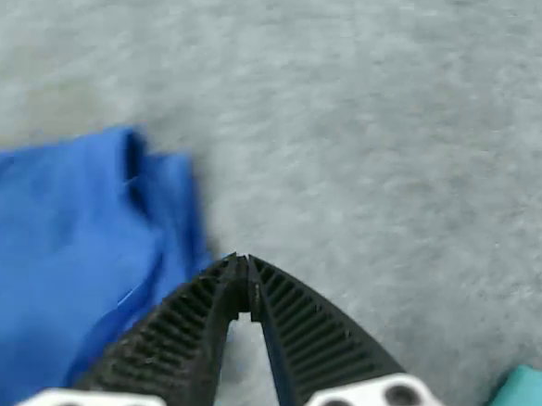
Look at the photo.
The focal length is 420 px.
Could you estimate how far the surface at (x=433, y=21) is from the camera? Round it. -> about 10 inches
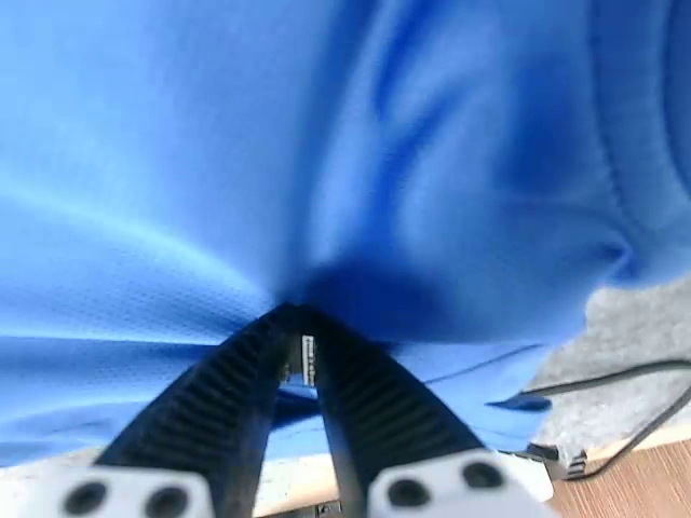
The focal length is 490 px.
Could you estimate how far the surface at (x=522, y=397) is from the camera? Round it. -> about 8 inches
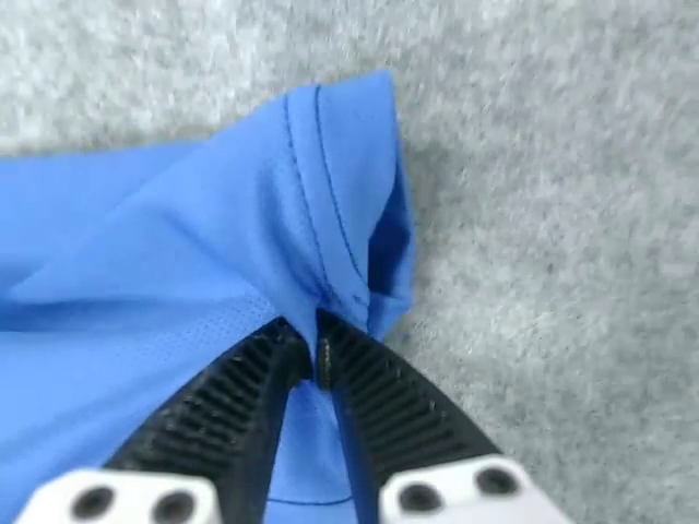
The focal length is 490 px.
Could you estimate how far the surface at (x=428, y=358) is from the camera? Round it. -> about 6 inches
